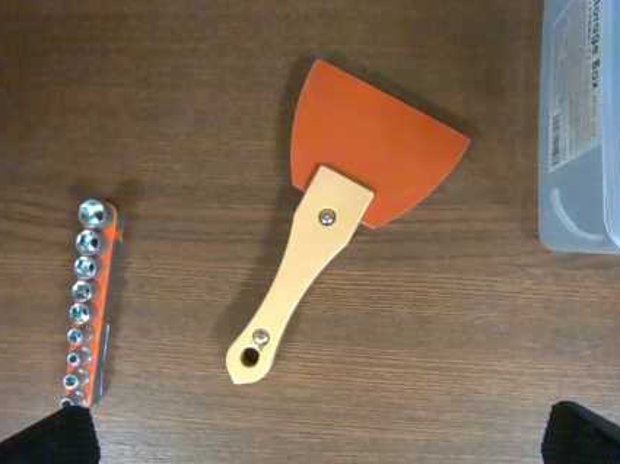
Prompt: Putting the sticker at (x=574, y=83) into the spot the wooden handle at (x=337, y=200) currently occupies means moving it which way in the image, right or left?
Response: Left.

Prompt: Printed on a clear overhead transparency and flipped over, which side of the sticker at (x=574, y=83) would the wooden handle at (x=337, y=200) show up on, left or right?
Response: Right.

